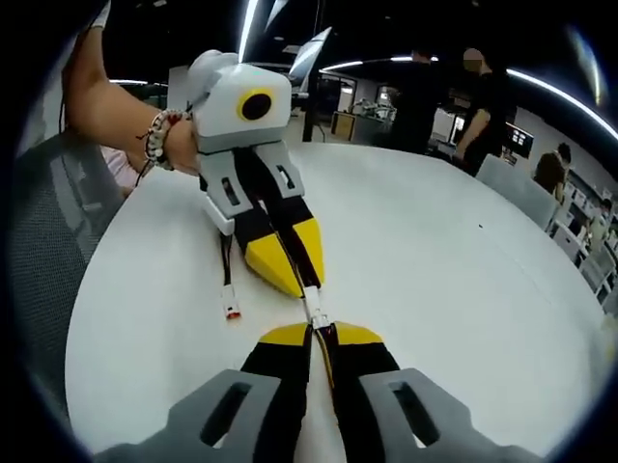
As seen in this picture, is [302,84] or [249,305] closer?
[249,305]

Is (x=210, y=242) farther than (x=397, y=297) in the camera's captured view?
Yes

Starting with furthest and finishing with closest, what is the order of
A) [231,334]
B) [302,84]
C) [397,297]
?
1. [302,84]
2. [397,297]
3. [231,334]

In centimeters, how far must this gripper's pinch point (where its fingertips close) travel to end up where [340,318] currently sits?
1.0

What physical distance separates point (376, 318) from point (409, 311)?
0.105 feet

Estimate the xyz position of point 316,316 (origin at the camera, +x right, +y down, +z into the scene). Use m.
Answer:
(0.000, 0.055, 0.130)

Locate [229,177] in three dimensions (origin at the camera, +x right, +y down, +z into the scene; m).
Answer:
(-0.065, -0.043, 0.140)

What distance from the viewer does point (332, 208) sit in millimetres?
261

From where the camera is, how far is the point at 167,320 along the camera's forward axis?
0.108 meters

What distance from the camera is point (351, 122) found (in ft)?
13.286

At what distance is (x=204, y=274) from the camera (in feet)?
0.489

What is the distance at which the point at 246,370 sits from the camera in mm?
61

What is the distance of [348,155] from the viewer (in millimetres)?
515

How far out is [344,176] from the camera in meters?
0.371

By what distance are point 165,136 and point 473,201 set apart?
24.84 inches

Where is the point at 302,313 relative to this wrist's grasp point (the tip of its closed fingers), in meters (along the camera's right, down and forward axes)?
(-0.021, 0.000, 0.008)

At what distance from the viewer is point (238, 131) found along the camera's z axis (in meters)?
0.130

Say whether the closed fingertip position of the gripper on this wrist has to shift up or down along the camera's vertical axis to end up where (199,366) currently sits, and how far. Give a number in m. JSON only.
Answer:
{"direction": "down", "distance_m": 0.025}

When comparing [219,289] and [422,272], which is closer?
[219,289]

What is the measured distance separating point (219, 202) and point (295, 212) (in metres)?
0.057

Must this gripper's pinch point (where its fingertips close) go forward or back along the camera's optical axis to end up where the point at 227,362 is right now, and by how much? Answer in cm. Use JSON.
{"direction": "back", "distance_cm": 3.0}

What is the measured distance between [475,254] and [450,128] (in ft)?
17.378

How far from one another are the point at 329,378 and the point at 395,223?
20.8cm

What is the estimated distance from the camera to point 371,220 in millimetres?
251

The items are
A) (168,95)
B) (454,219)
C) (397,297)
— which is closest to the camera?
(397,297)

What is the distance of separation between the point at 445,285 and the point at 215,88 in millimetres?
258

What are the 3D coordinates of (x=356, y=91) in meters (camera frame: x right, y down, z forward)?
(1.096, -3.887, 4.438)
